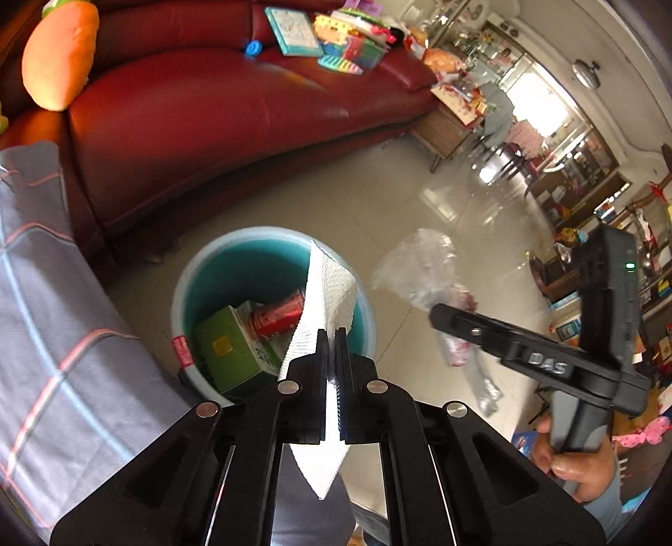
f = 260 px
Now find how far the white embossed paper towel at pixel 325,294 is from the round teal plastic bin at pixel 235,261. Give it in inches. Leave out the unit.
8.1
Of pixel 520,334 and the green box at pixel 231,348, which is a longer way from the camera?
green box at pixel 231,348
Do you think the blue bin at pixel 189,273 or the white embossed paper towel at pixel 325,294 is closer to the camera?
white embossed paper towel
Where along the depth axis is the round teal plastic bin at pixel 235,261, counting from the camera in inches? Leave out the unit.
12.4
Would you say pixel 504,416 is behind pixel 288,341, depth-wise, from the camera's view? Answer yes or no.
Yes.
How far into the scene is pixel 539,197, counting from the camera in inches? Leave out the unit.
123.2
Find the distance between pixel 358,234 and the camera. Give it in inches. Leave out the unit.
39.6
